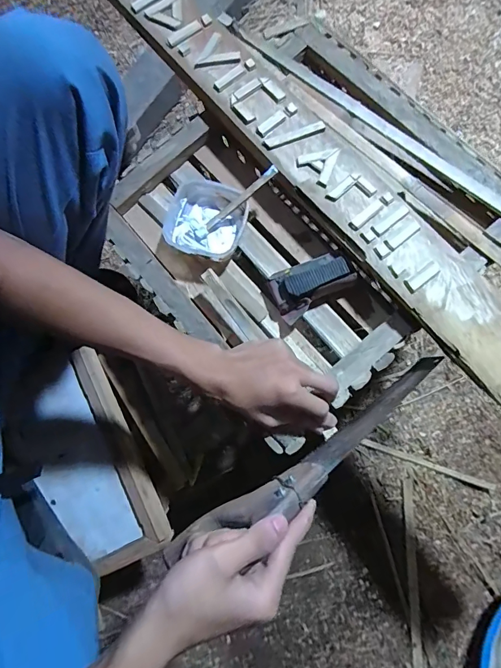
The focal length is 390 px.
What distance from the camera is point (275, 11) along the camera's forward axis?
900 mm

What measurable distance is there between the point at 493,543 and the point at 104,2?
5.055 ft

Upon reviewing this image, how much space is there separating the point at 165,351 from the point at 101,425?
0.314 m

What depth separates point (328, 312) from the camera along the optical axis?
1.591 ft

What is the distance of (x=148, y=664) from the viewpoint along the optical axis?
0.302 meters

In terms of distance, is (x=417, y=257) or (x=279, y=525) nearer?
(x=279, y=525)

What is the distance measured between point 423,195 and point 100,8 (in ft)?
3.477

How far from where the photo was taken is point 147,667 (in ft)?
0.988

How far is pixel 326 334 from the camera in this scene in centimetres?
48.1

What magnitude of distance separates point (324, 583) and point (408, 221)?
0.727m

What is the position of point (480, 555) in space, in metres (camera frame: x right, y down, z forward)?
(0.438, 0.409, 0.826)

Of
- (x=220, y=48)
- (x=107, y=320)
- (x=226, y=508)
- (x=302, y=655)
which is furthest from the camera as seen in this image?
(x=302, y=655)

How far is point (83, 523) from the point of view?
2.124 feet

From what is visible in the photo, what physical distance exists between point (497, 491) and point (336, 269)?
0.659m

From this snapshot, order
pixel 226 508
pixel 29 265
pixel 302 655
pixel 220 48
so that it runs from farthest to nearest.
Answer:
1. pixel 302 655
2. pixel 220 48
3. pixel 226 508
4. pixel 29 265

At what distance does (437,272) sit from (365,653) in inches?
30.13

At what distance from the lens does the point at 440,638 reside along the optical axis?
0.828 m

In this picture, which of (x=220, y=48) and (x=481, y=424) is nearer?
(x=220, y=48)

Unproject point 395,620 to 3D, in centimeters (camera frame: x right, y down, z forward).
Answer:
(27.1, 52.4, 82.8)

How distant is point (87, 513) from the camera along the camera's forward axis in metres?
0.645

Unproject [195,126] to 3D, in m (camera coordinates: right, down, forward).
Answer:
(-0.076, -0.288, 0.495)

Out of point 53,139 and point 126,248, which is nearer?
point 53,139

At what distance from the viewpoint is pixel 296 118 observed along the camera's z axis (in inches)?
17.93
